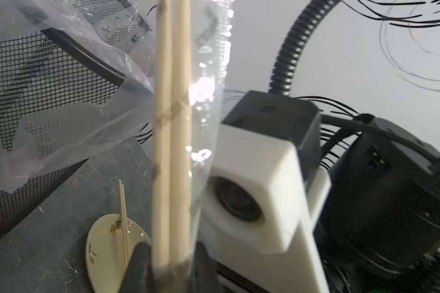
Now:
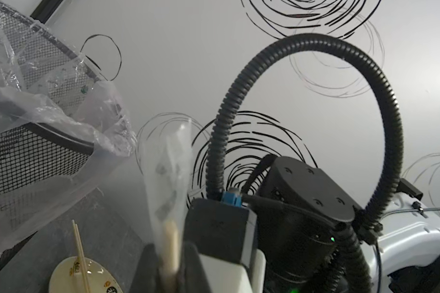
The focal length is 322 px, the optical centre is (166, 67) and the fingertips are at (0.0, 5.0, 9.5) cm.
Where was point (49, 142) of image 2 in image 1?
[78, 63]
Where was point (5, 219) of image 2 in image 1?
[35, 144]
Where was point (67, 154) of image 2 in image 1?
[96, 80]
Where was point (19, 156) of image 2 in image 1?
[49, 75]
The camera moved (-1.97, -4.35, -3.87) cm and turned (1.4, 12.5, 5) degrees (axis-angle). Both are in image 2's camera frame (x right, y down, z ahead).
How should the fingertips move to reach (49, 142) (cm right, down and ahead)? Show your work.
Match in image 1: (78, 63)
Lens distortion: small, but non-square pixels can throw off triangulation
Estimated depth ~ 24.3 cm
Right of the camera ~ -8.9 cm
Down from the camera ~ 5.3 cm
From the fingertips = (right, down, depth) - fingertips = (-8.9, 5.3, 24.3) - (0.0, 5.0, 9.5) = (-8.9, 0.3, 14.8) cm
Between the fingers? no
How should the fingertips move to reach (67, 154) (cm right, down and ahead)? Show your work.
Match in image 1: (96, 80)
Lens distortion: small, but non-square pixels can throw off triangulation
Estimated depth ~ 25.2 cm
Right of the camera ~ -7.8 cm
Down from the camera ~ 6.3 cm
From the fingertips = (right, down, depth) - fingertips = (-7.8, 6.3, 25.2) - (0.0, 5.0, 9.5) = (-7.8, 1.3, 15.7) cm
Between the fingers? no
